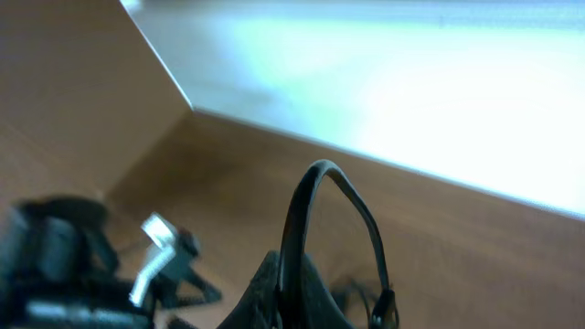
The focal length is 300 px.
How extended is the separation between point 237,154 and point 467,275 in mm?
631

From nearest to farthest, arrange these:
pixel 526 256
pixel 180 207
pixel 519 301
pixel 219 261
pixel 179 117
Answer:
pixel 519 301 < pixel 526 256 < pixel 219 261 < pixel 180 207 < pixel 179 117

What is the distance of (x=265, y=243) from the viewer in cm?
67.7

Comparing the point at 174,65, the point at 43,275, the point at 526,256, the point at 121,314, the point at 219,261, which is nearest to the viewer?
the point at 43,275

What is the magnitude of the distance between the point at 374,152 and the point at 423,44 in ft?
1.028

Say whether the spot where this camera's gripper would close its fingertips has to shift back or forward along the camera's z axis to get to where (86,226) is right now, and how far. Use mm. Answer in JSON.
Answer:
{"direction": "forward", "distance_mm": 173}

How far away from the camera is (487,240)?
1.866 feet

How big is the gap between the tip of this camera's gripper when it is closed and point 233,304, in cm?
58.4

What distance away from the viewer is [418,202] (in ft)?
2.135

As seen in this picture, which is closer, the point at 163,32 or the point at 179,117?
the point at 163,32

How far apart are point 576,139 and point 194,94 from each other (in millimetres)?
969

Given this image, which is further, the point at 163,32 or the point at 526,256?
the point at 163,32

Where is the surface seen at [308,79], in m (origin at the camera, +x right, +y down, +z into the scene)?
(0.041, -0.188, 0.662)

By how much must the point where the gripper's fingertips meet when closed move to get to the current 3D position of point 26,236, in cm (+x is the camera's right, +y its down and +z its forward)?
(-21.8, 2.6, 14.9)

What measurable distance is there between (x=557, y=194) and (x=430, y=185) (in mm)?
218

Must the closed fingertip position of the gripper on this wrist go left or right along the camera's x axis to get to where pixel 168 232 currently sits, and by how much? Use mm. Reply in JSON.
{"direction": "left", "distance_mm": 128}

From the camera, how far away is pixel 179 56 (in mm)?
870

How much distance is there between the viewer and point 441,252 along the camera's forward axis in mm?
576

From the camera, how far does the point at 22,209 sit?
9.79 inches

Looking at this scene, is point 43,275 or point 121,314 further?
point 121,314

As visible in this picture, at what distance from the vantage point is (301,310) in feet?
0.201

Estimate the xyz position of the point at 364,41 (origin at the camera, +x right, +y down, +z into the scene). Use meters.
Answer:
(0.130, -0.213, 0.519)

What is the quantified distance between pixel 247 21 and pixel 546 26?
0.502 m

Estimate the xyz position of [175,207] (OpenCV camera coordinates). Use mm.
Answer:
(-313, 122, 806)

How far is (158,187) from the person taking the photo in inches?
34.23

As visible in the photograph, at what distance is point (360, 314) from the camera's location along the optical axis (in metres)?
0.543

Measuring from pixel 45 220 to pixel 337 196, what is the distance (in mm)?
563
